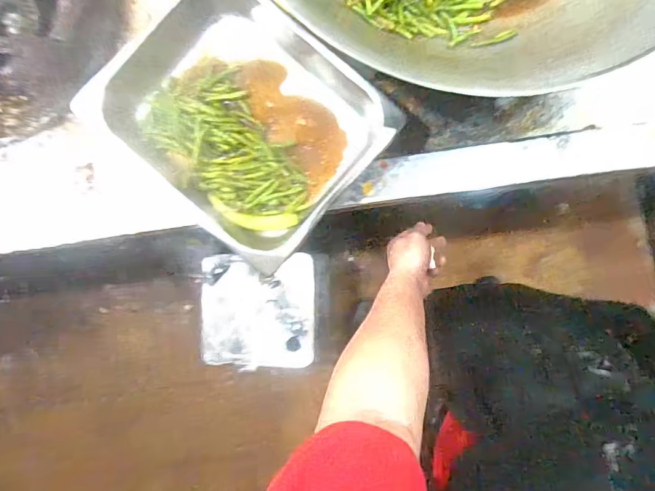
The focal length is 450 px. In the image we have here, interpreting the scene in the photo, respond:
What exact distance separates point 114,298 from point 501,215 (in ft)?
4.001

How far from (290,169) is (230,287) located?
0.481 m

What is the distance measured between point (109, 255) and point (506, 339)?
4.239 ft

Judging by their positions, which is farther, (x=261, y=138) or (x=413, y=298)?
(x=261, y=138)

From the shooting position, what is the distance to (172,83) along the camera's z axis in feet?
2.016

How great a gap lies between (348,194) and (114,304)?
114.1 cm

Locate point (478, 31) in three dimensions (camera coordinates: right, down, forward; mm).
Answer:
(189, -268, 538)

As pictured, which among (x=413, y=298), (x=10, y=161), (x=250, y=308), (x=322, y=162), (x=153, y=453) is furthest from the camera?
(x=153, y=453)

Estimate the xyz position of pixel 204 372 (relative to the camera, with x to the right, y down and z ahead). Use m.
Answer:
(-0.398, 0.410, 1.507)

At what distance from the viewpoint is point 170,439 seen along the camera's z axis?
147.9cm

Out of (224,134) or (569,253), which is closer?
(224,134)

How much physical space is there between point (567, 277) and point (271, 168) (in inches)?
42.40

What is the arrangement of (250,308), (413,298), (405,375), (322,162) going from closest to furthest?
1. (405,375)
2. (413,298)
3. (322,162)
4. (250,308)

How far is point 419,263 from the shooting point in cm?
58.6

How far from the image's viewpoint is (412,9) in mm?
526

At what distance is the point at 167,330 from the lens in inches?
59.79

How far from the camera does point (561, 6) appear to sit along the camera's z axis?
0.512 meters

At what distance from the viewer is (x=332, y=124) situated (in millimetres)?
597

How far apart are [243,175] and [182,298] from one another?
1.043 m

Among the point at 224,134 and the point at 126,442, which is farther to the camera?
the point at 126,442

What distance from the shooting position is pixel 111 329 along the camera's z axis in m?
1.472

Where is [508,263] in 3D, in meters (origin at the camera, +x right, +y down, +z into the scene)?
(0.539, 0.051, 1.305)

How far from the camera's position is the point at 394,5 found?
525mm
